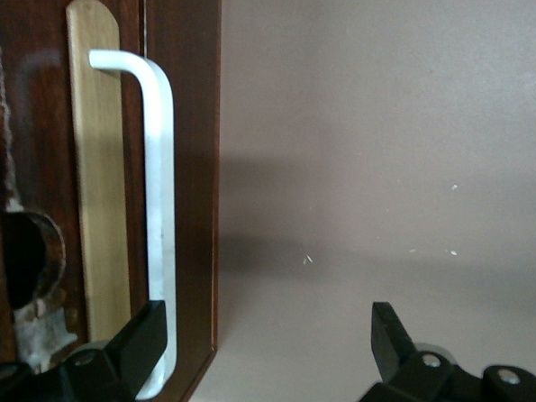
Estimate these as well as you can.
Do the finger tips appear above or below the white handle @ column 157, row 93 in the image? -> The finger tips appear below the white handle @ column 157, row 93 in the image.
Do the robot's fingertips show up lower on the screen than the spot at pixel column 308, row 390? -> No.
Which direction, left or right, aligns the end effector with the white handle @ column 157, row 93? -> I'd say left.
